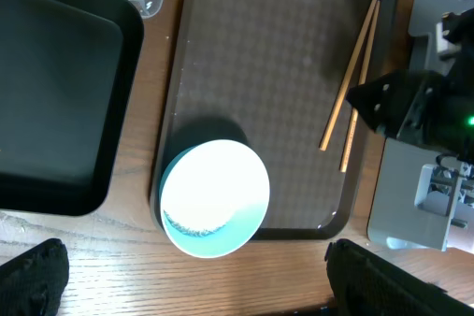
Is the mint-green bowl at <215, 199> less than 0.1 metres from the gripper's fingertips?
No
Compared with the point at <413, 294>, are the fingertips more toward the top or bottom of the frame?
Top
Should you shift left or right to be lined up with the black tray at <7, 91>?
left
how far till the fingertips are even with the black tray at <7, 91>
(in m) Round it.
0.18
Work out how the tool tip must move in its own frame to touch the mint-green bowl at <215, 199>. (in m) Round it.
0.02 right; 0.13 down; 0.21 forward
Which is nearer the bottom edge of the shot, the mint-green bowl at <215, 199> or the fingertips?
The fingertips
